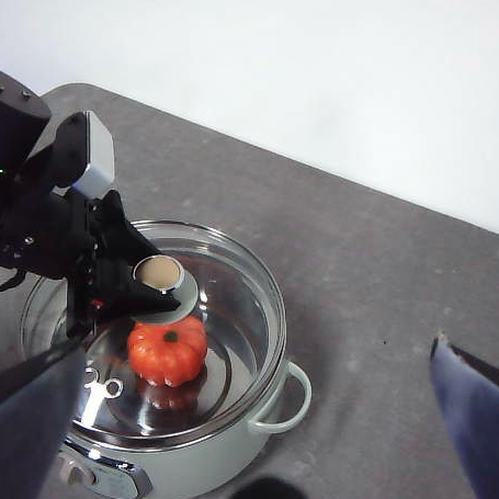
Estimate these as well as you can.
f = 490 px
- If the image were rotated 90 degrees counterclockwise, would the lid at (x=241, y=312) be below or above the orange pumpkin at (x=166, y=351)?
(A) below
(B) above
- B
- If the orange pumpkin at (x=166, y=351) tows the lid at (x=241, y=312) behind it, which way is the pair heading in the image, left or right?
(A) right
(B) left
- B
